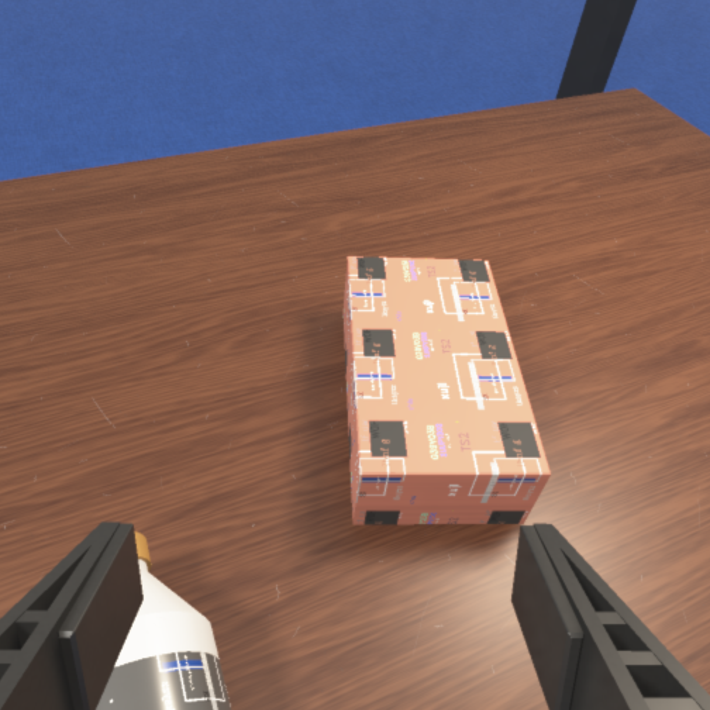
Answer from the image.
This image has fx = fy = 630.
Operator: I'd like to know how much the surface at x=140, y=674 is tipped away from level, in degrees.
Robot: Roughly 11°
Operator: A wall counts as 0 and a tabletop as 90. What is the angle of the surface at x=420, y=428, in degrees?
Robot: Roughly 90°
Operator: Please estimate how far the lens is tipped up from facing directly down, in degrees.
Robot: Roughly 44°
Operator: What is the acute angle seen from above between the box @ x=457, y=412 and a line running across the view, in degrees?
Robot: Roughly 87°
